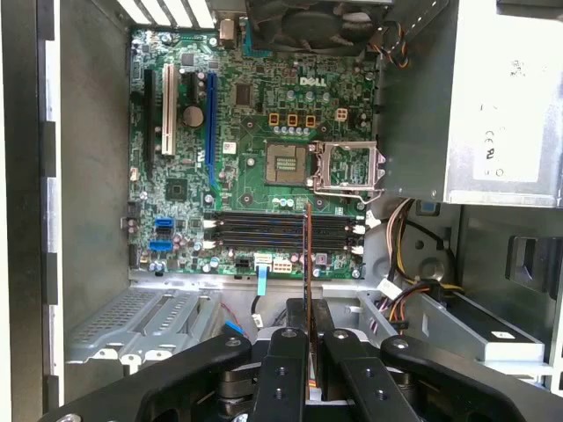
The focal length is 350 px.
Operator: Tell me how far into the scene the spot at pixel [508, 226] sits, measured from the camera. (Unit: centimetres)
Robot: 29.8 cm
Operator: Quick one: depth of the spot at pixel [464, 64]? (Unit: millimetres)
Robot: 213 mm
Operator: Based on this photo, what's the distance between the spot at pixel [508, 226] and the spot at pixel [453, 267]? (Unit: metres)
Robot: 0.097 m
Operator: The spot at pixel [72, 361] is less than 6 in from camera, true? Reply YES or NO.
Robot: NO
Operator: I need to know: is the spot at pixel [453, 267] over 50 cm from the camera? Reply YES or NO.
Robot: NO
